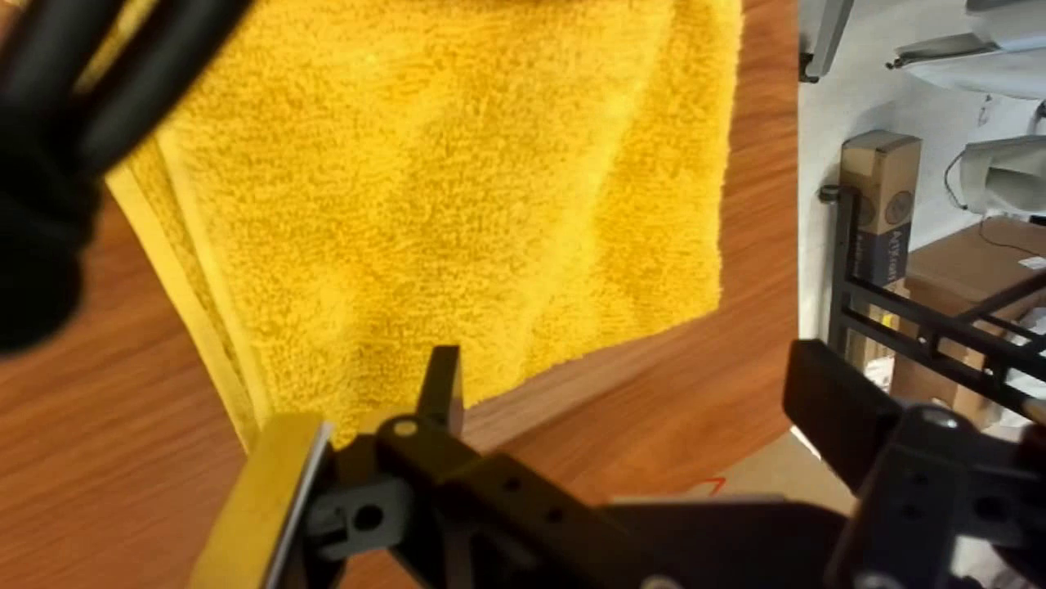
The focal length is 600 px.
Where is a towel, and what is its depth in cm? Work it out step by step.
Pixel: (458, 180)
Opposite edges: (130, 223), (720, 223)
Size in pixels = 720 − 130 = 590 px
Actual size ≈ 18.8 cm
Depth = focal length × actual size / size in pixels = 600 × 18.8 / 590 = 19.1 cm
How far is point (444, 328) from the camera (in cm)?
19.7
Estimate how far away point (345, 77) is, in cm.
15.9
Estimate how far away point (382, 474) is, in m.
0.11
